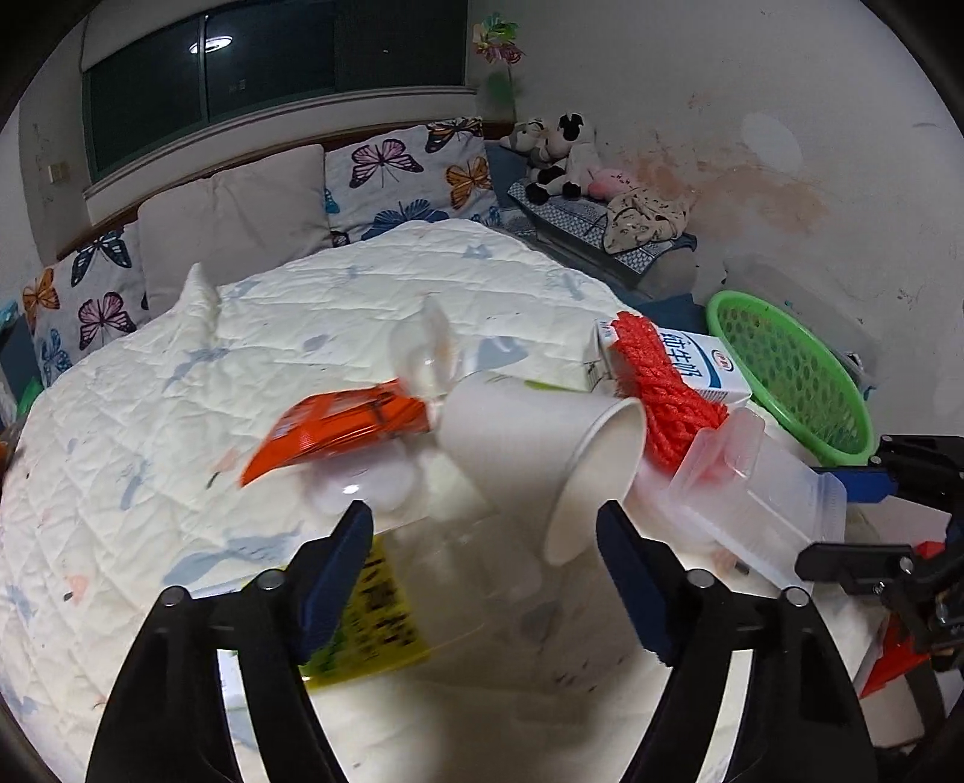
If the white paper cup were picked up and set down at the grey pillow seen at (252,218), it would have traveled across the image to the left.
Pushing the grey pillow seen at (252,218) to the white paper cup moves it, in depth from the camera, closer
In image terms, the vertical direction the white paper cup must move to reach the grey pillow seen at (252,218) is up.
